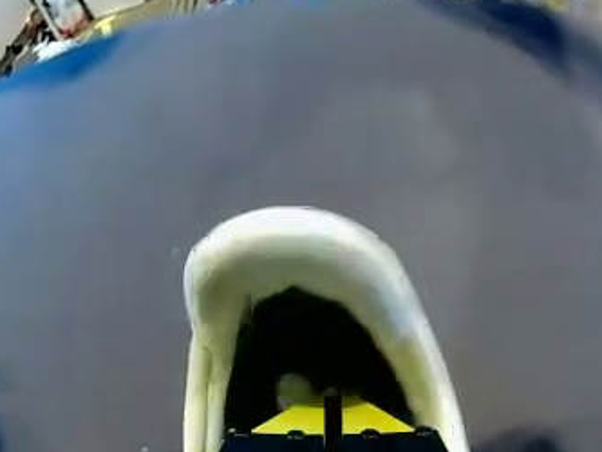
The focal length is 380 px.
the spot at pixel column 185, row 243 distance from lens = 20.8 centimeters.
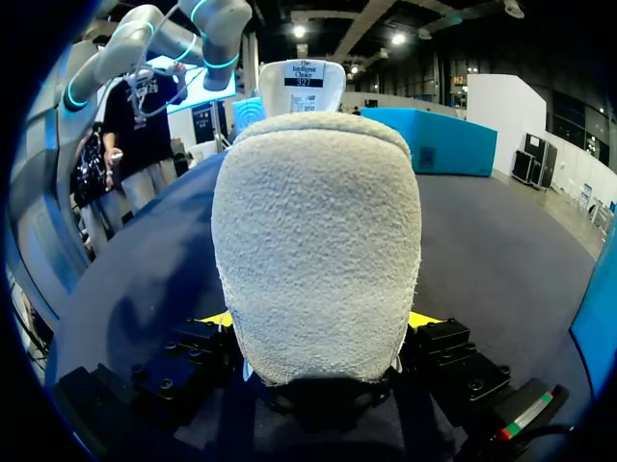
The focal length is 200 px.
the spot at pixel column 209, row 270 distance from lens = 17.7 centimeters.
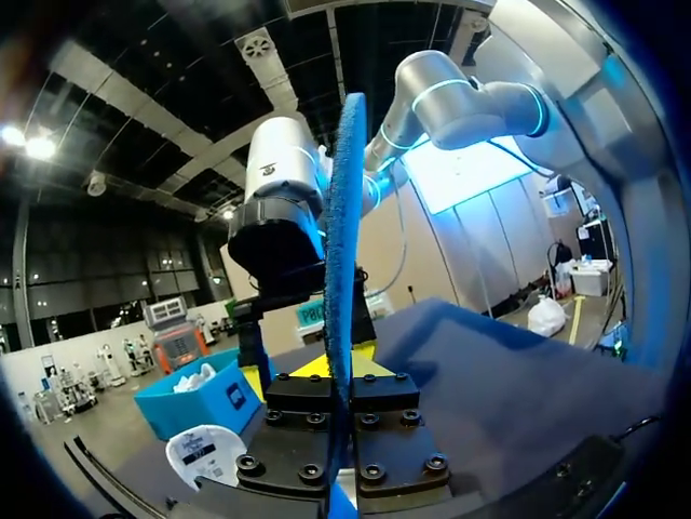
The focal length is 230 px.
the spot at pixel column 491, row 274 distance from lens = 201.7 centimeters.
